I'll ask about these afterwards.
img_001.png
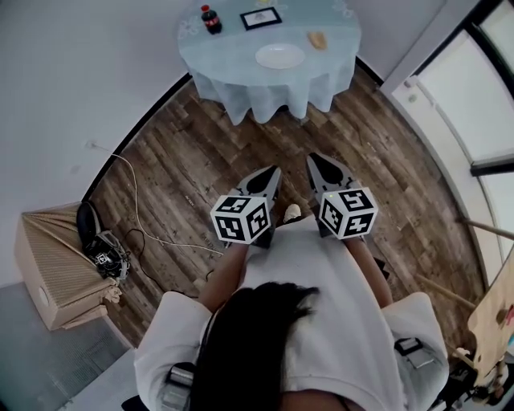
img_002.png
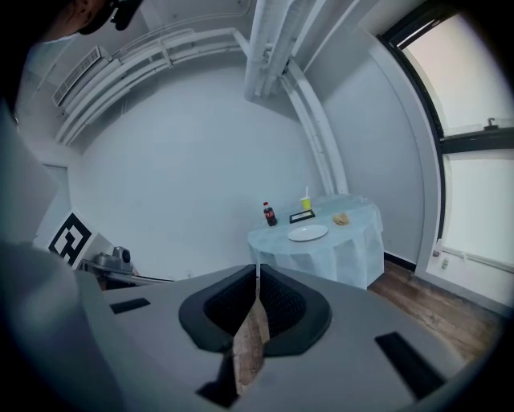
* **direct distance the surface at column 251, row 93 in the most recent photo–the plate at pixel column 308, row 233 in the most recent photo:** 58.8 in
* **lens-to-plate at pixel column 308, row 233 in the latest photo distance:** 20.0 in
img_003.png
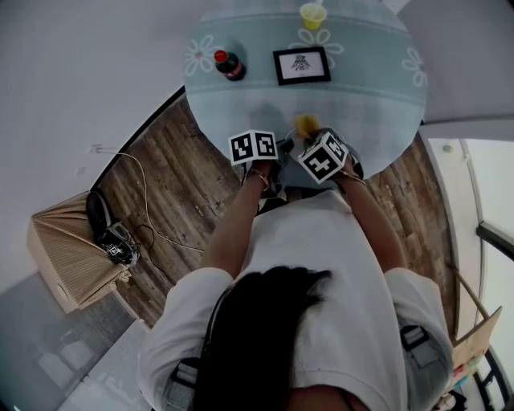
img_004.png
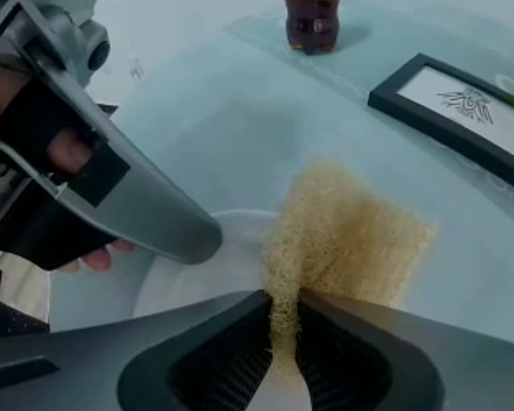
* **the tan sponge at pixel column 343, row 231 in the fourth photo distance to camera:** 4.5 in
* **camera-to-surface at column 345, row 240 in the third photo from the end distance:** 14.2 in
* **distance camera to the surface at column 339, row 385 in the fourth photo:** 3.0 in
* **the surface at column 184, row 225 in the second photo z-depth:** 44.9 in
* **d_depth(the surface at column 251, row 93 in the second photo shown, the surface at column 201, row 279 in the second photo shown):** 38.8 in
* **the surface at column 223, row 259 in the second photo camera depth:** 48.9 in
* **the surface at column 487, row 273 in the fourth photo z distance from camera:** 4.3 in
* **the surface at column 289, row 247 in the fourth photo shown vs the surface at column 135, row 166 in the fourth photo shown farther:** the surface at column 289, row 247 in the fourth photo shown
